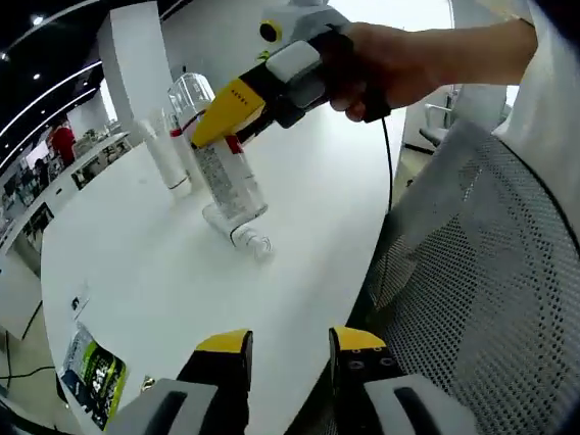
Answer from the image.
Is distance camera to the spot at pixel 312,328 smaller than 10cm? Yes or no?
no

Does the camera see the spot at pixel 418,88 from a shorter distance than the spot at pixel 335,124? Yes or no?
yes

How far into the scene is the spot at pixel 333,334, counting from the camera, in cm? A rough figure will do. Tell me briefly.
10cm from the camera.

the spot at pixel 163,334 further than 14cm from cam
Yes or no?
yes

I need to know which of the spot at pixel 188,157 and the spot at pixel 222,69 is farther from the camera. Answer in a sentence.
The spot at pixel 222,69 is farther.

